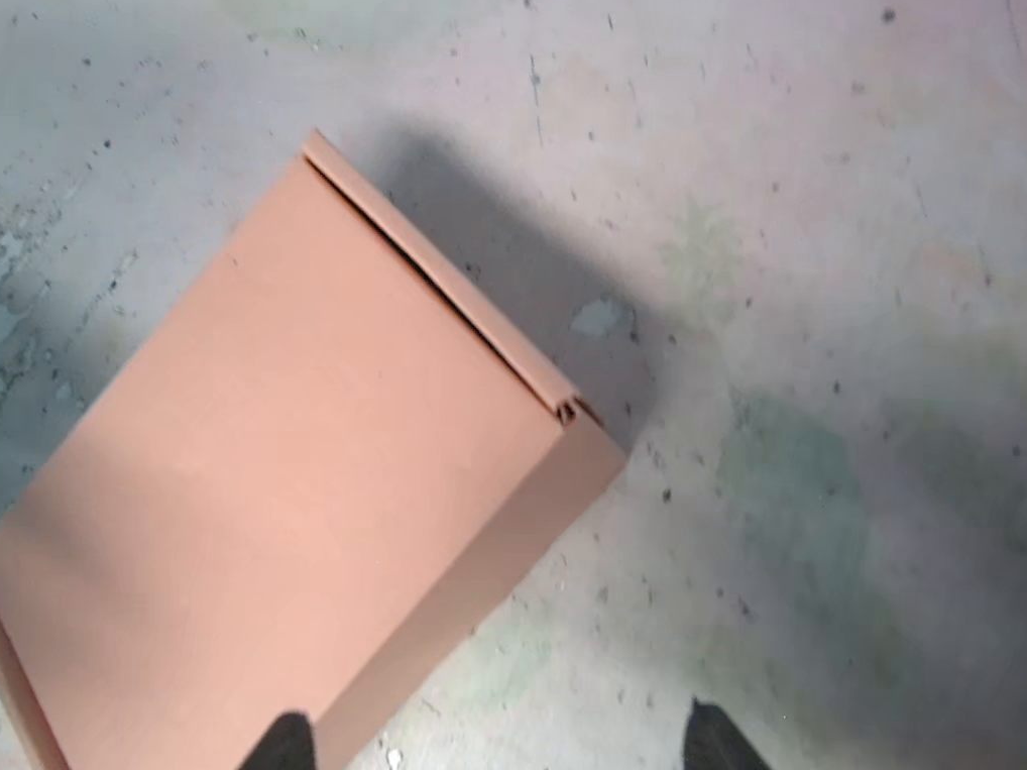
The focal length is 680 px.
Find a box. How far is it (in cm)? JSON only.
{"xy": [333, 458], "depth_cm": 15.9}
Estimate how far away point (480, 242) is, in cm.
20.6
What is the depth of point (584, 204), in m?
0.198
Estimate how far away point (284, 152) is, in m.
0.238
